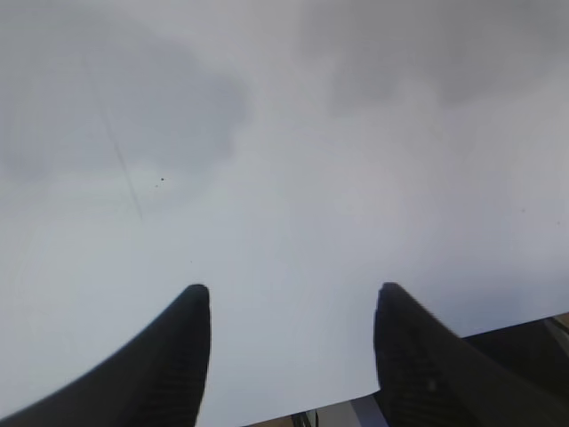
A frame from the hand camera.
Prompt: I'm trying to figure out if the point at (189, 281) or the point at (386, 324) is closer to the camera. Which?
Response: point at (386, 324)

Prompt: Identify the one closer to the camera: the point at (259, 28) or the point at (338, 282).
Response: point at (259, 28)

Prompt: Is the point at (95, 79) less than 100 millimetres from the camera? (Y/N)
Response: N.

Prompt: What's the distance to the point at (320, 114) from the camera position (mm)? No need to be exact. Digits only.
Response: 232

Prompt: Give me the direct distance from the point at (338, 282) to the point at (320, 114). Measure in mm. No need to be exact. Digits only.
Response: 98

